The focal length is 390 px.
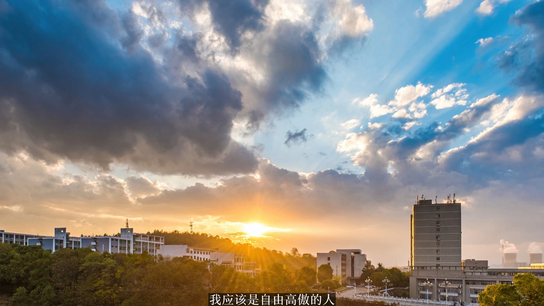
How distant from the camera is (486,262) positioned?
262 ft

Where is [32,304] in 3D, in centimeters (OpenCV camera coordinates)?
(-2609, 1648, 4288)

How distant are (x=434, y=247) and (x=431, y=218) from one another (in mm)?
5673

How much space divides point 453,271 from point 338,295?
20867mm

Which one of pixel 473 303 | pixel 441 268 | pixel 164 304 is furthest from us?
pixel 441 268

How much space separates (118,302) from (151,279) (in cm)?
513

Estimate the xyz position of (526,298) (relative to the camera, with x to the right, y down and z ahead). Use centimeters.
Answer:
(1861, 1061, 2873)

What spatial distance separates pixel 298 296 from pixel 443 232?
183 feet

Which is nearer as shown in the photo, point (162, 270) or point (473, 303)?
point (162, 270)

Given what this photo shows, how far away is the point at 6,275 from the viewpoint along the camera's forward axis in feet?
162

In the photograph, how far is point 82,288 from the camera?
1754 inches

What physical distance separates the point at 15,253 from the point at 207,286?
2777 centimetres

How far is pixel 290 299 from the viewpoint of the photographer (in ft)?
109

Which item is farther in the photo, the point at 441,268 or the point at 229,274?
the point at 441,268

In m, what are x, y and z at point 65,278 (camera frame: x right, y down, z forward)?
(-24.19, 14.72, 46.09)

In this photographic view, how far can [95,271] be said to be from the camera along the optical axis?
153ft

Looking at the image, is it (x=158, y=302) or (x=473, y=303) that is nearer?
(x=158, y=302)

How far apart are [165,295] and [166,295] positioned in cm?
8

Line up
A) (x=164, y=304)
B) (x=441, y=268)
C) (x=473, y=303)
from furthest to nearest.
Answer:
(x=441, y=268)
(x=473, y=303)
(x=164, y=304)

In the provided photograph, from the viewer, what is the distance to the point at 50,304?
142 feet

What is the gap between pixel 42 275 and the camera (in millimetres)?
48219

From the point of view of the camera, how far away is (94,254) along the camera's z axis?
1932 inches

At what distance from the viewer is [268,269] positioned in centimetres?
5128
